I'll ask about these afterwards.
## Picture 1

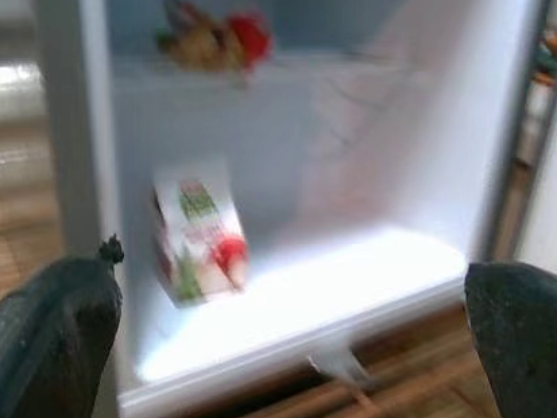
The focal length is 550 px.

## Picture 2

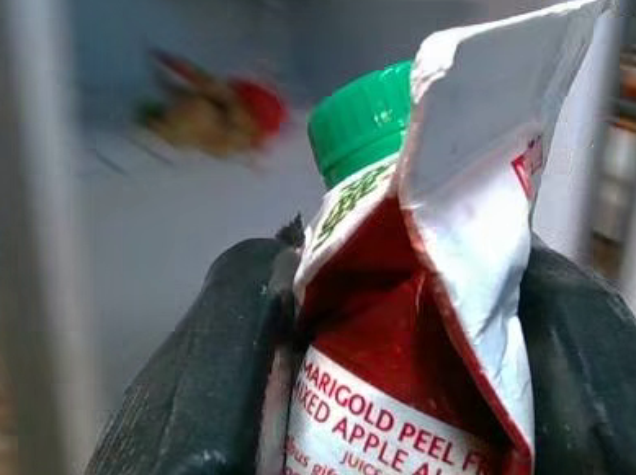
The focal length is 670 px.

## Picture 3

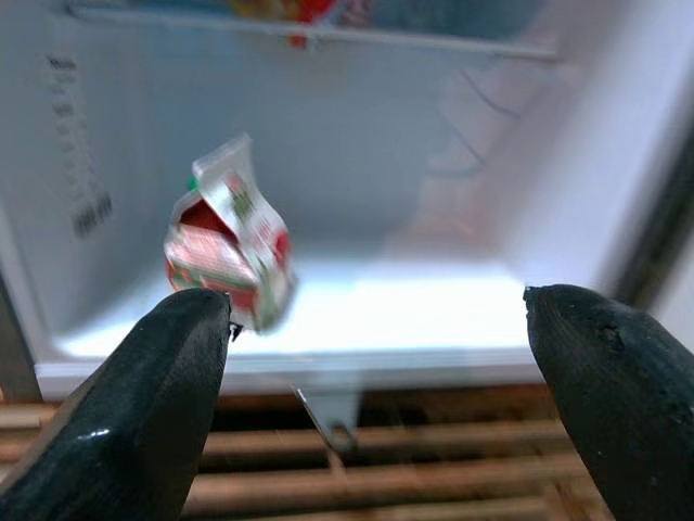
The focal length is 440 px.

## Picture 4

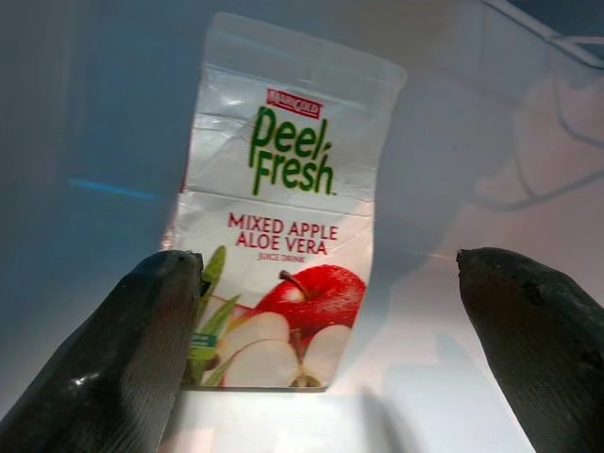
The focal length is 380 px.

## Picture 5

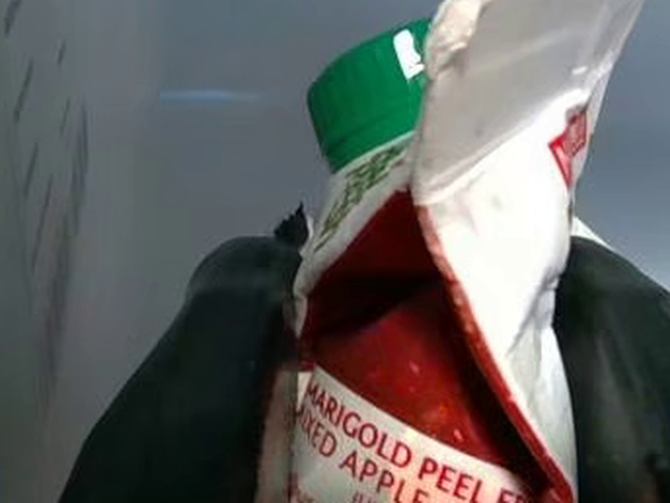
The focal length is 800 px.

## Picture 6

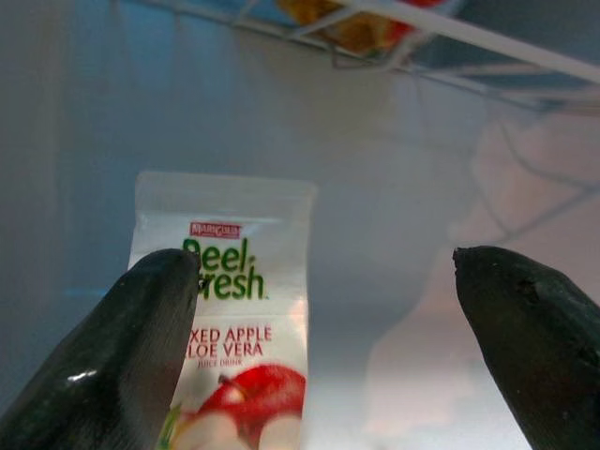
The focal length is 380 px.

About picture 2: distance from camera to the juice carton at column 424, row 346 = 0.070 m
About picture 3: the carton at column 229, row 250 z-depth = 0.251 m
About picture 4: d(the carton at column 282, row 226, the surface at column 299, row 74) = 0.045 m
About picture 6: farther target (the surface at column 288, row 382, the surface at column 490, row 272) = The surface at column 288, row 382
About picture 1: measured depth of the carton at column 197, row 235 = 0.455 m
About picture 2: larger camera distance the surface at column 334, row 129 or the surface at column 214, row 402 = The surface at column 334, row 129
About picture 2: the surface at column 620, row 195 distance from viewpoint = 0.404 m
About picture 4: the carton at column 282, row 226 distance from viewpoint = 0.116 m
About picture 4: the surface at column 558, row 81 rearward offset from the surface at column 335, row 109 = 0.141 m
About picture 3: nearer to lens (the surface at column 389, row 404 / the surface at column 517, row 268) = The surface at column 389, row 404
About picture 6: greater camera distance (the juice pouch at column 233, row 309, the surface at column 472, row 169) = The surface at column 472, row 169
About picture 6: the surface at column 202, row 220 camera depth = 0.130 m
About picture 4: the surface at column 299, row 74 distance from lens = 0.111 m
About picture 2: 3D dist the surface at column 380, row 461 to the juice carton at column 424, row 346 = 0.013 m
